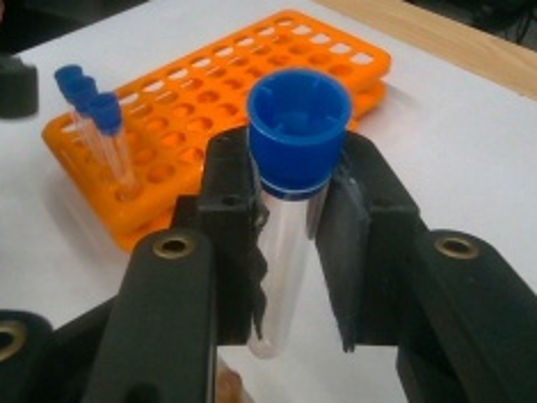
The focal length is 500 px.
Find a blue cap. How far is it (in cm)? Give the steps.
Location: (300, 104)
Edge pixels: (299, 69), (299, 198)
Apparent size = 198 − 69 = 129 px
Real size ≈ 2.0 cm
Depth = focal length × real size / apparent size = 500 × 2.0 / 129 = 7.8 cm
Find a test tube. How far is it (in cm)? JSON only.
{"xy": [103, 104], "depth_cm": 25.6}
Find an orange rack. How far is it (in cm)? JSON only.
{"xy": [181, 104], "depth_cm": 36.1}
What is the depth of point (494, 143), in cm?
36.1
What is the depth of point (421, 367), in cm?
7.1
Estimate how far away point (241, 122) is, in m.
0.341
